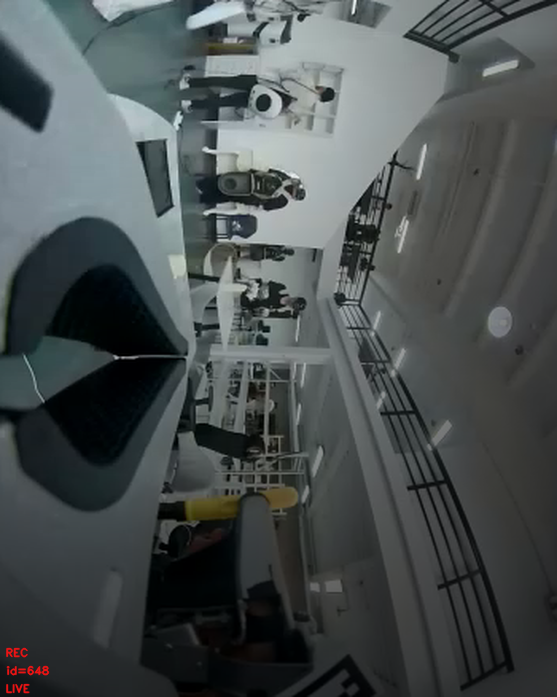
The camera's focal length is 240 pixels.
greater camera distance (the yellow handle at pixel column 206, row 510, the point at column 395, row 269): The point at column 395, row 269.
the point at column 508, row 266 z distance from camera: 3.9 m.
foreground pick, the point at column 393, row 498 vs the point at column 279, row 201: The point at column 393, row 498.
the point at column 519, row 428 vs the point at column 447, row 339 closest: The point at column 519, row 428.
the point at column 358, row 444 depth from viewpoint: 3.2 m.
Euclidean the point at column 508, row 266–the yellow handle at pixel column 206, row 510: 6.8 m.
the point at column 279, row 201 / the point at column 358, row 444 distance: 4.0 m.
